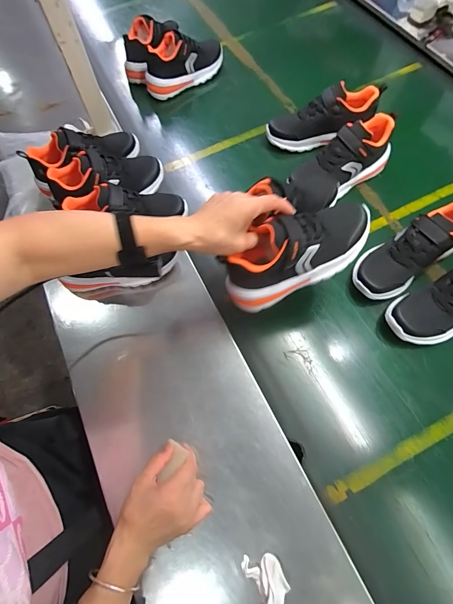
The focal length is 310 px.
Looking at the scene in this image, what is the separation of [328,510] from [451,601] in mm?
160

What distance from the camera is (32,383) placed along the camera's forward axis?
1.230 metres

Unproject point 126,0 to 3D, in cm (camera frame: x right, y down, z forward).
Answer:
(-31.8, -93.9, 101.9)

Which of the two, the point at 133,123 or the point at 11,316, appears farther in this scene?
the point at 11,316

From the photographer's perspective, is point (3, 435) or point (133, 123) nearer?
point (3, 435)

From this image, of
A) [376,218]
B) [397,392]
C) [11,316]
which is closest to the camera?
[397,392]

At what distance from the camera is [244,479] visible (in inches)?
16.65

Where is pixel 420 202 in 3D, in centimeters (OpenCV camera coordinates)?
(39.4, -19.8, 66.7)

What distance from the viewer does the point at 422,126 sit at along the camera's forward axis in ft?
3.060

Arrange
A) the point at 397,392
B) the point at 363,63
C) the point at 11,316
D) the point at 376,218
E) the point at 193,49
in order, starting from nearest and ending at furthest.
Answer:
1. the point at 397,392
2. the point at 376,218
3. the point at 193,49
4. the point at 363,63
5. the point at 11,316

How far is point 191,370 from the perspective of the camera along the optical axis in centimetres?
50.1

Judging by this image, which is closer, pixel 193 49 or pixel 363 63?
pixel 193 49

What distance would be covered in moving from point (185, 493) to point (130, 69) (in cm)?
96.0

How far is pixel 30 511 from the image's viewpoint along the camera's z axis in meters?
0.381

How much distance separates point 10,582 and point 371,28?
1490mm

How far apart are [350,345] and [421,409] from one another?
0.138 metres

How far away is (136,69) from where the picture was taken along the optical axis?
81.4cm

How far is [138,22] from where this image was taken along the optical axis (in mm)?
798

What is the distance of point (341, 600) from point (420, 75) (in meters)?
1.133

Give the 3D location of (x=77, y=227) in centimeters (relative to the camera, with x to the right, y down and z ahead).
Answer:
(-17.0, -8.3, 35.0)

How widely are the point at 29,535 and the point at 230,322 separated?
16.71 inches

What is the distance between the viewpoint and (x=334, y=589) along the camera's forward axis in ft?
1.216

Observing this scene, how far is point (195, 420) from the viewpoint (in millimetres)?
459
